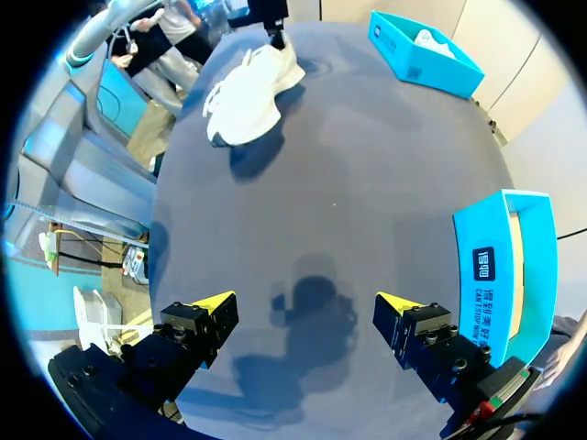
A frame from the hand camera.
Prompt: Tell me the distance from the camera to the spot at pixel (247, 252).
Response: 312mm or so.

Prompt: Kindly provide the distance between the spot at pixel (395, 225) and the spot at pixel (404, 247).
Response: Roughly 41mm in a straight line.

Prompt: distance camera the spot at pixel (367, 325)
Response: I'd say 276mm.

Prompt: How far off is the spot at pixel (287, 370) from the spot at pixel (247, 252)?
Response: About 223mm.

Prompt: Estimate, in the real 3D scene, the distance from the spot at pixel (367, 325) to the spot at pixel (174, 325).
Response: Roughly 291mm.

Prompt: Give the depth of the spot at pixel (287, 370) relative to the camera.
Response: About 265mm from the camera.

